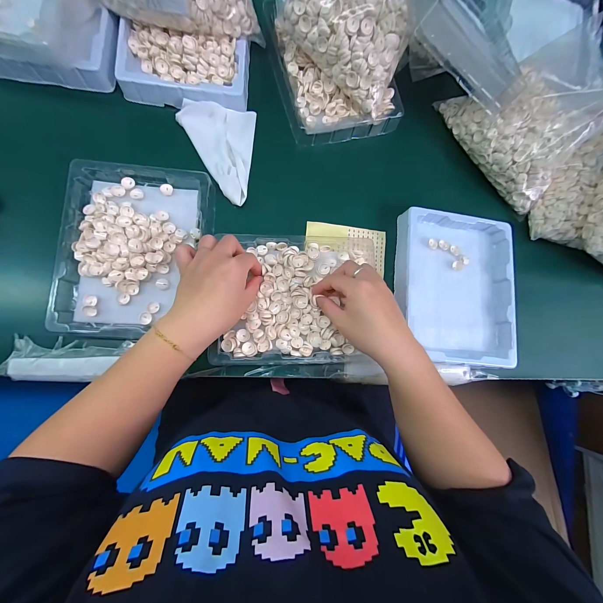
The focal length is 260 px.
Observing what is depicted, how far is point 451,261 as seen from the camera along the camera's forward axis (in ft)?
1.294

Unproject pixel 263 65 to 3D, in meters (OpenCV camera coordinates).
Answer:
(-0.060, -0.374, 0.416)

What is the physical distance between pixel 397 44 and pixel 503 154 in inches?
8.58

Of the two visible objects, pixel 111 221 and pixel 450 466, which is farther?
pixel 111 221

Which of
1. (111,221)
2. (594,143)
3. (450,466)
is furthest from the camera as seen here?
(594,143)

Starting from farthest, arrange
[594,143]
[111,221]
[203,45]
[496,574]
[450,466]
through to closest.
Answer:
[594,143], [203,45], [111,221], [450,466], [496,574]

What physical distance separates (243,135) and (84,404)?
389 millimetres

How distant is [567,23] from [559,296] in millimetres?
472

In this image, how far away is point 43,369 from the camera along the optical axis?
32.4 centimetres

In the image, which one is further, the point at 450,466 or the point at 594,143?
the point at 594,143

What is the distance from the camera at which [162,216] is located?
0.345 metres

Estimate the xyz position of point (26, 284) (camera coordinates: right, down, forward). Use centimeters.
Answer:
(-36.7, -2.3, 35.0)

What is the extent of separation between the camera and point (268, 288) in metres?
0.344

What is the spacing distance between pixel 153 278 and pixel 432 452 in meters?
0.383

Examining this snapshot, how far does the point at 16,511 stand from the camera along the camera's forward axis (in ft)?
0.630

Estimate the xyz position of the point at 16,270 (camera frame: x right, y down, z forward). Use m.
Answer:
(-0.380, -0.041, 0.350)

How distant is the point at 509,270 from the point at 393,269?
0.170 metres

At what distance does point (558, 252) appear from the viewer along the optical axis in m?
0.464

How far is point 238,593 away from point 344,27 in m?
0.547

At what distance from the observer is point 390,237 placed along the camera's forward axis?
41.3cm

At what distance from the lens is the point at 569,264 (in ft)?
1.533

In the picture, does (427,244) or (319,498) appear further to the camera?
(427,244)

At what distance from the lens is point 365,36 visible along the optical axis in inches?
13.26
